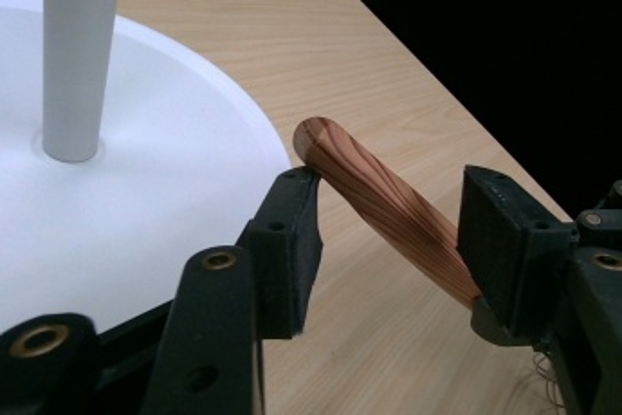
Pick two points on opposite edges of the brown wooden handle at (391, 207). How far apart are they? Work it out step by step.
True size ≈ 1.6 cm
Opposite edges: (373, 228), (410, 188)
Size in the image = √((410 - 373)² + (228 - 188)²) = 54 px
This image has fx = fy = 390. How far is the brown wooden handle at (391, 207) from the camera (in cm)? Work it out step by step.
Depth = focal length × true size / size in the image = 390 × 1.6 / 54 = 11.6 cm
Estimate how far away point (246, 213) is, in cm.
19.4
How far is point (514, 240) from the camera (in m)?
0.079
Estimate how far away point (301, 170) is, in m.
0.105
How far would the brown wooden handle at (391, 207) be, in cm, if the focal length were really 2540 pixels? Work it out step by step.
Depth = focal length × true size / size in the image = 2540 × 1.6 / 54 = 75.3 cm
